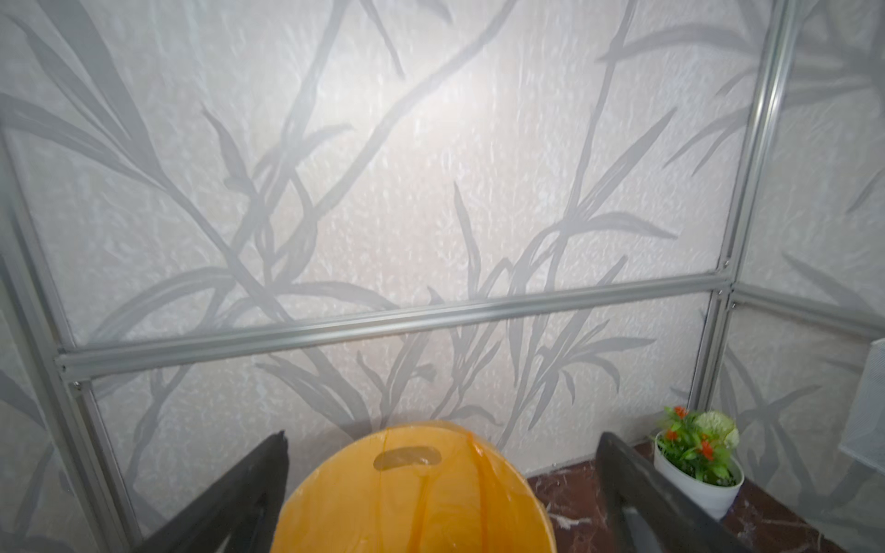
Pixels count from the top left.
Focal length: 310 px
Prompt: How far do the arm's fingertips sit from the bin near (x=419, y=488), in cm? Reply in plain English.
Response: Measured from the fingertips, the bin is 39.5 cm away.

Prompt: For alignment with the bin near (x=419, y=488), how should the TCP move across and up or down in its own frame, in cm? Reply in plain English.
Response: To line the gripper up with the bin near (x=419, y=488) in its own frame, it should move 2.6 cm left and 34.3 cm down.

